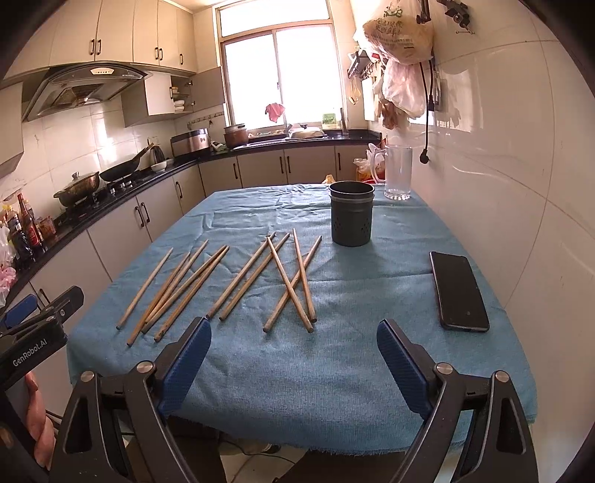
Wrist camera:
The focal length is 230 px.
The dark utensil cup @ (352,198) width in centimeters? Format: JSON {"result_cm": 7.2}
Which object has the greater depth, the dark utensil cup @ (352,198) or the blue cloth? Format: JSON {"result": "dark utensil cup"}
